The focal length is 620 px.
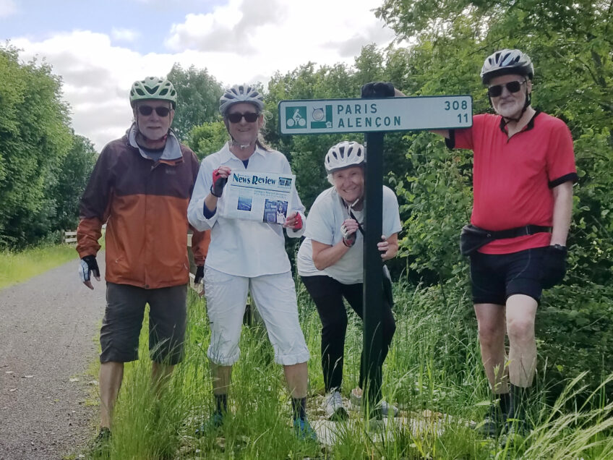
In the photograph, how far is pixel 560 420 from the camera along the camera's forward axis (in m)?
2.51

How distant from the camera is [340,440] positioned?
2.94m

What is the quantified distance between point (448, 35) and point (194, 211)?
382 centimetres

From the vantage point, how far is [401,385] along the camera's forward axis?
11.6 ft

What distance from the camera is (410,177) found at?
22.4 ft

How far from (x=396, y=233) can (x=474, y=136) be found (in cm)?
77

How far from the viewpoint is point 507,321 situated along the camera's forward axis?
122 inches

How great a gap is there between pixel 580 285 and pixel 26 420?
4.83 m

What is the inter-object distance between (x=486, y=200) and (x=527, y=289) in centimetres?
54

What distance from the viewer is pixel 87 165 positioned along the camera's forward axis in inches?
1559

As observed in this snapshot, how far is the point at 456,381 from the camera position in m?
4.75

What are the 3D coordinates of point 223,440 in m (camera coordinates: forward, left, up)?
(3.38, 0.45, -1.15)

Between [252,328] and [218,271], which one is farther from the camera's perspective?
[252,328]

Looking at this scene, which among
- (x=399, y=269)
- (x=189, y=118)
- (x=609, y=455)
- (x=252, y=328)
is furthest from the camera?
(x=189, y=118)

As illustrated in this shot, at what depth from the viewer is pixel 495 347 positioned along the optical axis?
3475 millimetres

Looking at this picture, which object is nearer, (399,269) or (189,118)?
(399,269)

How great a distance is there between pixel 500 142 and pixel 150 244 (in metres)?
2.04

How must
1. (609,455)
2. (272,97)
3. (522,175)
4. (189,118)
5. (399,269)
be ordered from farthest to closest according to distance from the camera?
(189,118) → (272,97) → (399,269) → (522,175) → (609,455)

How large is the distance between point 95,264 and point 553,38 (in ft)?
13.3

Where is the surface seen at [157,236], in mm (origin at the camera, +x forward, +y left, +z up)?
(3576, 865, -36)

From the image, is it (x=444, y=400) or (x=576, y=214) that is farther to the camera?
(x=576, y=214)

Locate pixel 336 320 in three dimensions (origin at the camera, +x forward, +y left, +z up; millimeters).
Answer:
(4039, -196, -589)

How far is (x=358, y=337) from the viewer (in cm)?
691
